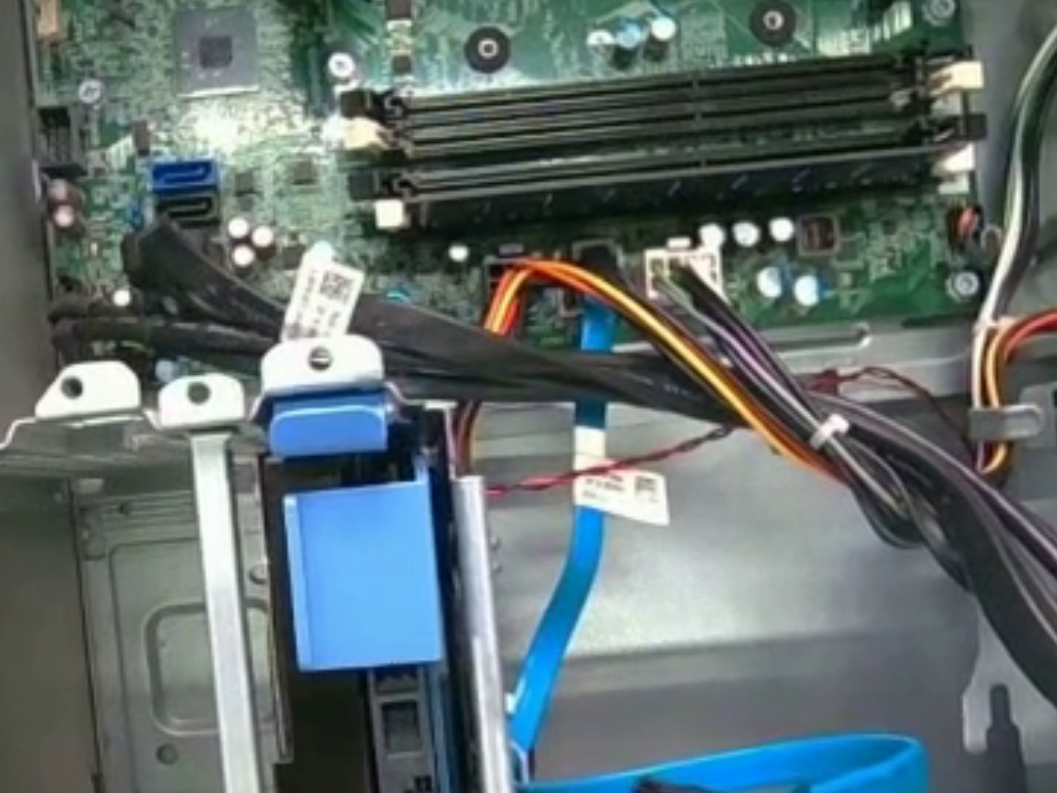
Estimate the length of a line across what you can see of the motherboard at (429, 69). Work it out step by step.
Physical size: about 24.1 cm
Endpoints: (33, 69), (976, 69)
Apparent size = 976 - 33 = 943 px
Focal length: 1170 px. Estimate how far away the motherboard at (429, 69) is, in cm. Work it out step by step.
Depth = focal length * physical size / apparent size = 1170 * 24.1 / 943 = 29.9 cm
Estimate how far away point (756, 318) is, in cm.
30.6
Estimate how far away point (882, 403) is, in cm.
31.5
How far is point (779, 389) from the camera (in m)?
0.252
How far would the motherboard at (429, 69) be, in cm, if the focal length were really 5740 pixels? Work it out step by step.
Depth = focal length * physical size / apparent size = 5740 * 24.1 / 943 = 146.7 cm
